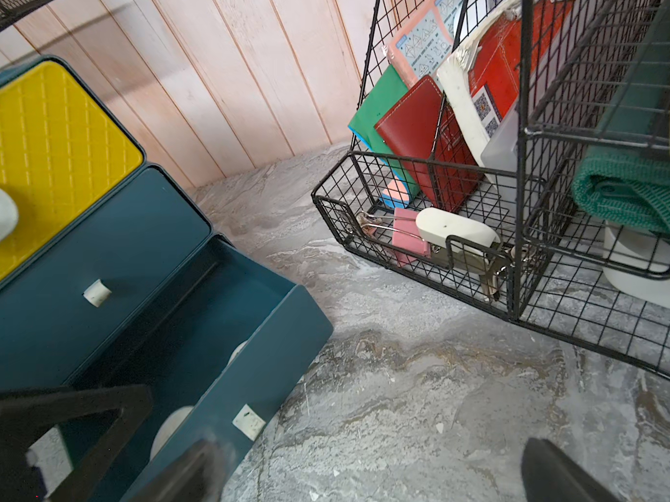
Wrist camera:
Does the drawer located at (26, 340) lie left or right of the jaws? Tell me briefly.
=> Left, as far as I can tell.
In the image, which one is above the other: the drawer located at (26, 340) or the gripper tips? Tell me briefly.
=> The drawer located at (26, 340) appears above the gripper tips in the image.
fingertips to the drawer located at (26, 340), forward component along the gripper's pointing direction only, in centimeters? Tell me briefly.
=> Around 11.5 centimetres to go.
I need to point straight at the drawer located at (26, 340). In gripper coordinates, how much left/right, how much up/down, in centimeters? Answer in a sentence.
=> The gripper should go 24.2 centimetres left and 5.3 centimetres down.
